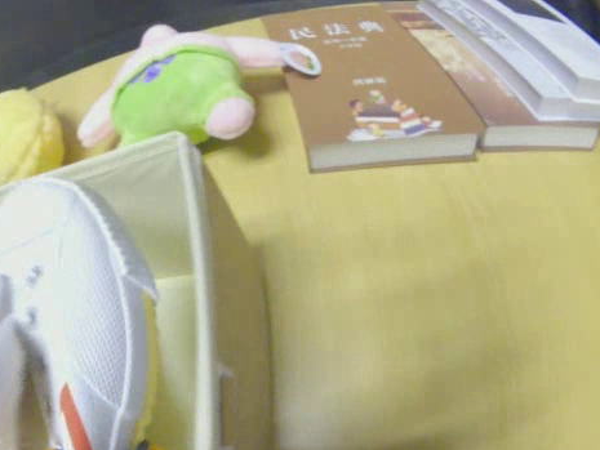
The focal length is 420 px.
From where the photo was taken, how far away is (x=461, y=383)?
295 millimetres

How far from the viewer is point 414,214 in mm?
369

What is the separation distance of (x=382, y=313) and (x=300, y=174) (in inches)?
6.34

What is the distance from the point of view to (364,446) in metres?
0.28

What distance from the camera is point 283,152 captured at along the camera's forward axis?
0.41 m

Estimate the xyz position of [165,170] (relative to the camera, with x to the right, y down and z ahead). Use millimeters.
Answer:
(-70, -34, 219)

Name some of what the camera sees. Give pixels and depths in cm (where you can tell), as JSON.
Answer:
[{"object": "white shoe", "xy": [56, 330]}, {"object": "open cream storage box", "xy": [229, 330]}, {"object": "brown book", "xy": [378, 92], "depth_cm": 40.2}, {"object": "yellow table", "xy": [469, 330]}]

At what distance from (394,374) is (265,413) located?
0.350 ft

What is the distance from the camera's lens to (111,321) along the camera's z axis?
0.12 meters

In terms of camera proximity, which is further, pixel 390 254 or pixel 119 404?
pixel 390 254

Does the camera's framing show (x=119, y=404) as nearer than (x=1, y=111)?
Yes

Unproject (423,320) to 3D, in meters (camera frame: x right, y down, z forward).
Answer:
(0.104, 0.078, 0.324)

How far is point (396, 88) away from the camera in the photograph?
1.322ft

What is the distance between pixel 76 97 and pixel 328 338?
510 millimetres

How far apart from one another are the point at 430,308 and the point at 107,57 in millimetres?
689

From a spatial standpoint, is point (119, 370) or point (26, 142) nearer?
point (119, 370)

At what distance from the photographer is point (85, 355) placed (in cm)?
11.0

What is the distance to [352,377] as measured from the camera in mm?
305
